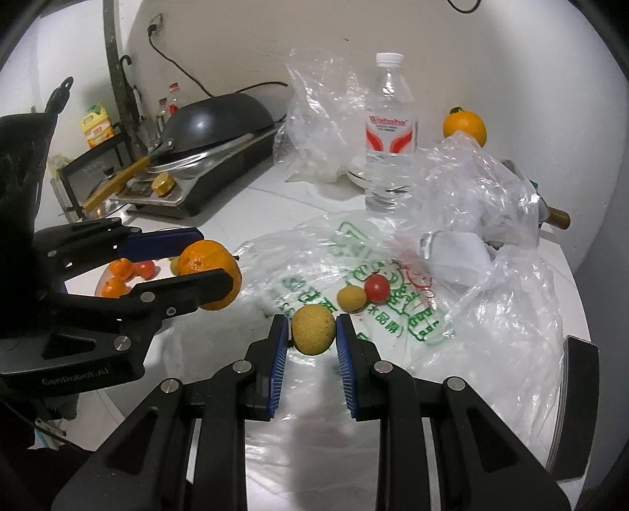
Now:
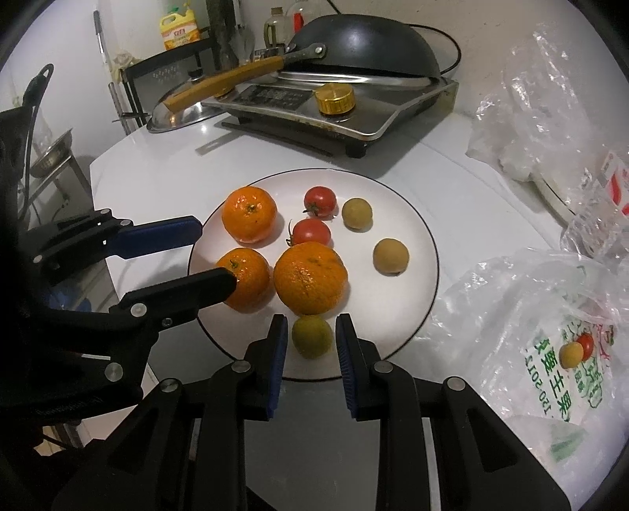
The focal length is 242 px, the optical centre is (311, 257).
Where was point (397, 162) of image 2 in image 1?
[220, 209]
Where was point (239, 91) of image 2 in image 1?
[129, 186]
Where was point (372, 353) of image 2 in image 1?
on the gripper
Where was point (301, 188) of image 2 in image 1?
hidden
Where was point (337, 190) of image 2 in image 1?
hidden
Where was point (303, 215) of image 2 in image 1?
hidden
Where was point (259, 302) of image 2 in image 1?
hidden
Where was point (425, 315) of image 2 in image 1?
hidden
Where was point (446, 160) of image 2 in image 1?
[261, 193]
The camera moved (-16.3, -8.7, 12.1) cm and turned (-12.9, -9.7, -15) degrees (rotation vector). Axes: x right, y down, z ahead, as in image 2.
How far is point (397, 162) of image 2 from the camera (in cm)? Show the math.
Match in image 1: (220, 209)
Lens distortion: too large to triangulate
Estimated depth ~ 27.4 cm
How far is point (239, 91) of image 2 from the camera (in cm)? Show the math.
Match in image 1: (129, 186)
Lens distortion: too large to triangulate
Estimated depth ~ 29.1 cm
